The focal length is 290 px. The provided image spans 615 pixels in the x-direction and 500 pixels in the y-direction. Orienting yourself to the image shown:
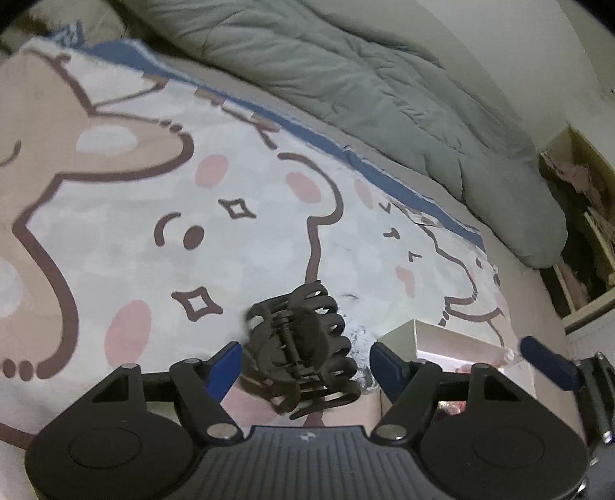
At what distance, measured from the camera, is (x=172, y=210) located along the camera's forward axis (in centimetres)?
21.0

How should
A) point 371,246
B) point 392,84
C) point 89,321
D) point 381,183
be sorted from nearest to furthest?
point 89,321, point 371,246, point 381,183, point 392,84

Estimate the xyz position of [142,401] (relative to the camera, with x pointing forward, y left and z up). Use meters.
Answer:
(0.068, 0.048, -0.035)

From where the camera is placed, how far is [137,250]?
0.180m

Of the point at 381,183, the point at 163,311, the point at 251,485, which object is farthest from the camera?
the point at 381,183

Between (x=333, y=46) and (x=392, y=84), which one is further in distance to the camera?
(x=392, y=84)

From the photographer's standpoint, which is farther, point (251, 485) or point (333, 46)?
point (333, 46)

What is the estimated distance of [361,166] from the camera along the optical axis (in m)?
0.432

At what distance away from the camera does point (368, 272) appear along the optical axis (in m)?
0.309

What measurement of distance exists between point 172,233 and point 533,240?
3.548 ft

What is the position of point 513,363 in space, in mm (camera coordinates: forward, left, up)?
(371, -339, -135)

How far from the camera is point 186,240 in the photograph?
8.07 inches

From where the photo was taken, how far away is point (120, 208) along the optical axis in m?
0.185

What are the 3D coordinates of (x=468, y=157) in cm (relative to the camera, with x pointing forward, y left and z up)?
(60.0, -41.0, 31.6)

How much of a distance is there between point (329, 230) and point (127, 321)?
21.5cm

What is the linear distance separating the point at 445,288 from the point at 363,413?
250mm

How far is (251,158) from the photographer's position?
0.930 ft

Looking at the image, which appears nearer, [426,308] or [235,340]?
[235,340]

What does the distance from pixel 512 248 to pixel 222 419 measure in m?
1.010

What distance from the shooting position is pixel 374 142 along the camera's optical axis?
524mm

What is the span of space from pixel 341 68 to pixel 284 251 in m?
0.431

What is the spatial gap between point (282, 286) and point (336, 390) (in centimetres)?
10.1

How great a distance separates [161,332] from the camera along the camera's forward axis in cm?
16.7
